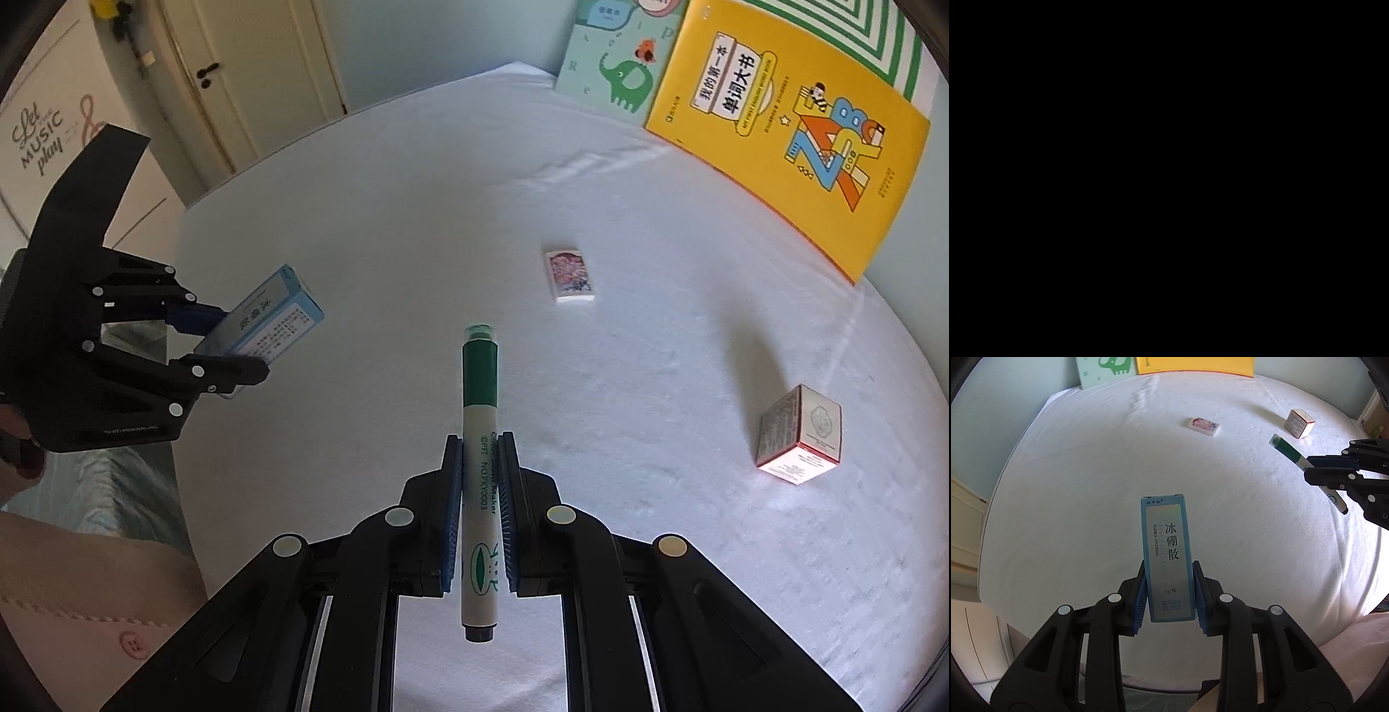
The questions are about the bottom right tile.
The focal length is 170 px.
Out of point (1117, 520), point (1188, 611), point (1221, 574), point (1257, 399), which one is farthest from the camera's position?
point (1257, 399)

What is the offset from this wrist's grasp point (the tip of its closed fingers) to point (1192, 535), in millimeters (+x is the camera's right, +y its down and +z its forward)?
(21, -27, 43)

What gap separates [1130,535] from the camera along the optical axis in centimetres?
17.8

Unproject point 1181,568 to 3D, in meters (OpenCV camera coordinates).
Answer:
(0.006, 0.024, 0.098)

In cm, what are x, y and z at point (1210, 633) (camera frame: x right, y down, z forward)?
(1.7, 4.6, 6.3)

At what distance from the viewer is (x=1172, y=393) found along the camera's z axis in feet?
0.847

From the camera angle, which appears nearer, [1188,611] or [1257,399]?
[1188,611]

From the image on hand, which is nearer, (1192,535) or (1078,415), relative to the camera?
(1192,535)

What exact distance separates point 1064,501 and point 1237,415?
304mm

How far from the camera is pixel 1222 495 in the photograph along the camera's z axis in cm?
18.4

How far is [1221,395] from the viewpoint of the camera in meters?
0.252

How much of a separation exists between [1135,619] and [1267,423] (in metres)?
0.332

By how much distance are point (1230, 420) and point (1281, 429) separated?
102 millimetres

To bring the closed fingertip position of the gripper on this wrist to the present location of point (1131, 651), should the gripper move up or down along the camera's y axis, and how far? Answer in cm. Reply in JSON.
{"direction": "down", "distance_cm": 9.8}

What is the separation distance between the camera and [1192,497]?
186mm

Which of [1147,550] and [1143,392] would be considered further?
[1143,392]

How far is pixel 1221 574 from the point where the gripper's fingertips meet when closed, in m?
0.059

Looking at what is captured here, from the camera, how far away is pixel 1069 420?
0.263 m

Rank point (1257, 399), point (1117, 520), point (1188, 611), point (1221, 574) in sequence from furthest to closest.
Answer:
point (1257, 399)
point (1117, 520)
point (1221, 574)
point (1188, 611)

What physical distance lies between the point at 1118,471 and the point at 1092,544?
9.8 centimetres

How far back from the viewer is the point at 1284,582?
0.150 meters

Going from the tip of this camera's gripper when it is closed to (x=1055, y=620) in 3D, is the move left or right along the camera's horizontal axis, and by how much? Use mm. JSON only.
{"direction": "left", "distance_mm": 51}

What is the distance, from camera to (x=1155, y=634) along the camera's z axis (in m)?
0.146

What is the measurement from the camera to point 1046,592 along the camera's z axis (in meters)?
0.163

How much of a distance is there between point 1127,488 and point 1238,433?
0.599 feet

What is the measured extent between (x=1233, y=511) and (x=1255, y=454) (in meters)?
0.099

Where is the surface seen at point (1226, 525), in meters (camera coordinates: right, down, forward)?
(0.058, -0.002, 0.174)
